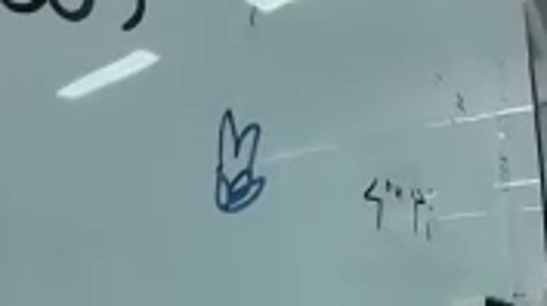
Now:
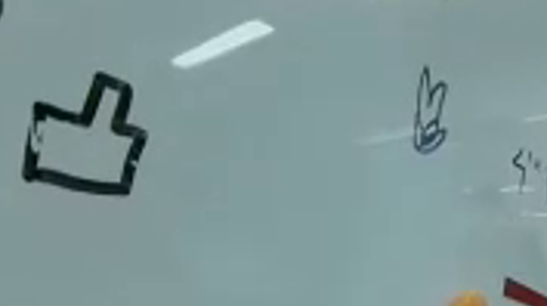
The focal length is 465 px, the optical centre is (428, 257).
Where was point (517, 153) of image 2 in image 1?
[370, 184]
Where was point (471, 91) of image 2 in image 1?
[298, 127]
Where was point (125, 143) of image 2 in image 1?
out of view
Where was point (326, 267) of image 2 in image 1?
out of view
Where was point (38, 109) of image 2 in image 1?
out of view
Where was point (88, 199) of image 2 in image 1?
out of view
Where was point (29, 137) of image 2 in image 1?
out of view
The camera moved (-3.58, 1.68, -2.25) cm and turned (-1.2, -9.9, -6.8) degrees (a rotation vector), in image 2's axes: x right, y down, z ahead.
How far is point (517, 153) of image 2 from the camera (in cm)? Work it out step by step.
Match in image 1: (370, 184)
Lens distortion: small
Corrected for the turn = (370, 184) rotated by (1.2, 9.9, 6.8) degrees = (460, 173)
Disparity in x = 460 − 517 = -57 px
Pixels from centre = 460 − 428 = 32 px
Depth = (focal length × move right − pixels from centre × move ahead) ÷ disparity = (465 × (-3.58) − 32 × (-2.25)) ÷ (-57) = (-1664.7 − (-72)) ÷ (-57) = -1592.7 ÷ (-57) = 27.9 cm
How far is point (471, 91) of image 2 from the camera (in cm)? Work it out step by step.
Match in image 1: (298, 127)
Lens distortion: too large to triangulate
Estimated depth ≈ 22.1 cm
